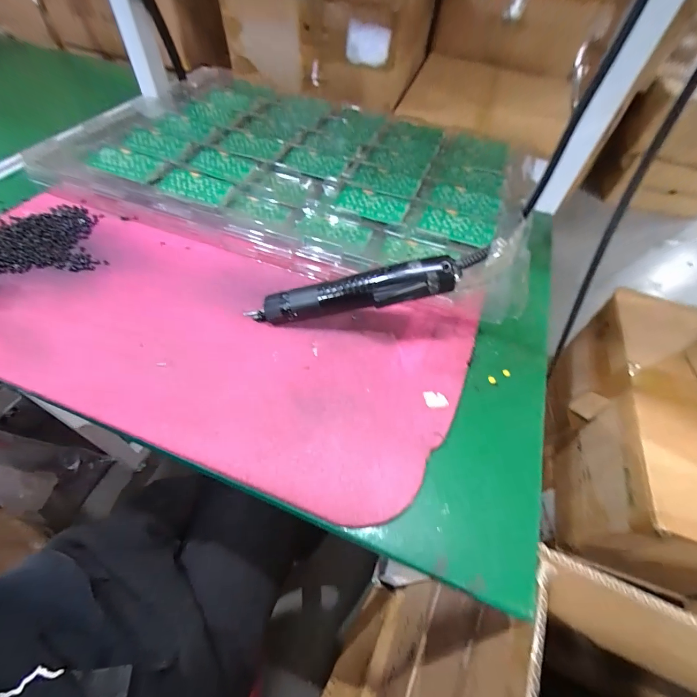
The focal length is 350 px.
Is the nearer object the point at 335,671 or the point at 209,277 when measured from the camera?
the point at 209,277

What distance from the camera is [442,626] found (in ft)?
1.32

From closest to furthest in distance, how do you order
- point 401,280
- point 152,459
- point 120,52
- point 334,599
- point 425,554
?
point 425,554 → point 401,280 → point 334,599 → point 152,459 → point 120,52

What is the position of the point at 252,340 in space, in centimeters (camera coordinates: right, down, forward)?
(-10.2, -0.8, 37.0)

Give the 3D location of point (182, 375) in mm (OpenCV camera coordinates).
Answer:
(-163, 27, 341)

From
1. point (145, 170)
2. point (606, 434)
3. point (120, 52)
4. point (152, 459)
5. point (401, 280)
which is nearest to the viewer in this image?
point (401, 280)

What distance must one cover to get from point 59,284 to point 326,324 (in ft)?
1.01

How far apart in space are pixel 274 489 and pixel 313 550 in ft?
2.41

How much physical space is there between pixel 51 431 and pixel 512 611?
1.23 metres

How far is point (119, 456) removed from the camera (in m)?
0.97

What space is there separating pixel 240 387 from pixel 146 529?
0.772 feet

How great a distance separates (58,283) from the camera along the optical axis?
1.299 feet

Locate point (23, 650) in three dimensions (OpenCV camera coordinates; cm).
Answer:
(-28.0, 26.0, 29.8)

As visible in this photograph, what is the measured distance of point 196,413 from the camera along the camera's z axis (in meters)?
0.32

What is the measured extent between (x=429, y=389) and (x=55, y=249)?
47.4 cm

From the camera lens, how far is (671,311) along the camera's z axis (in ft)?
2.55

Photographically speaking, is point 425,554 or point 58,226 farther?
point 58,226

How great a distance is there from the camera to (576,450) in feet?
2.49

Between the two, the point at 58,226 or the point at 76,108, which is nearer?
the point at 58,226

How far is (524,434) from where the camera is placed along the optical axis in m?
0.33

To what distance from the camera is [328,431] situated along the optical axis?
0.32 meters

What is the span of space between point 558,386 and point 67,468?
1296 millimetres

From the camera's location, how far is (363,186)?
489 mm
